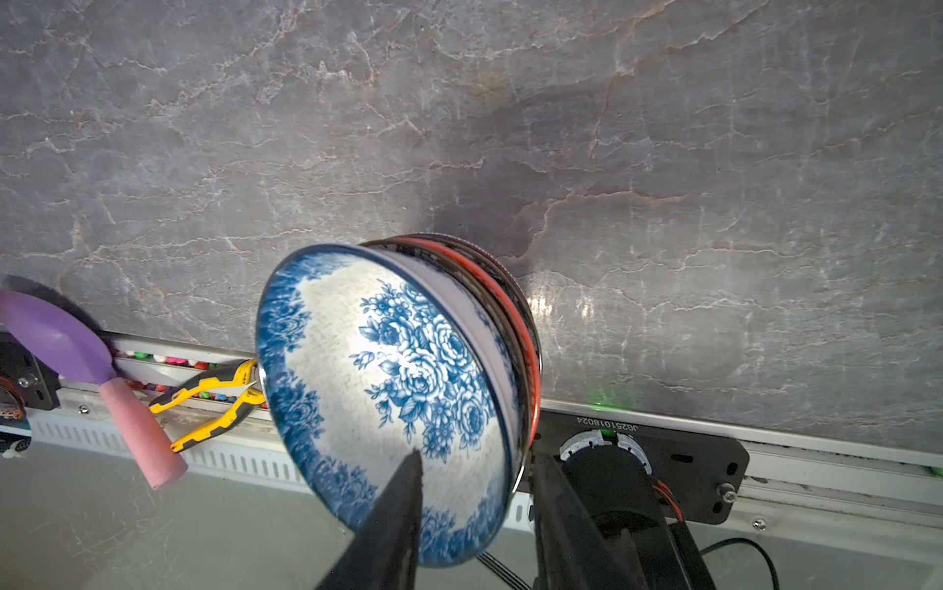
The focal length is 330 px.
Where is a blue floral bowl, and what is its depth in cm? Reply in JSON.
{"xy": [378, 384], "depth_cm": 16.4}
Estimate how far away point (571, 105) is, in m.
0.191
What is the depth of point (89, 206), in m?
0.255
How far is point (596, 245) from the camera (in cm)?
21.2
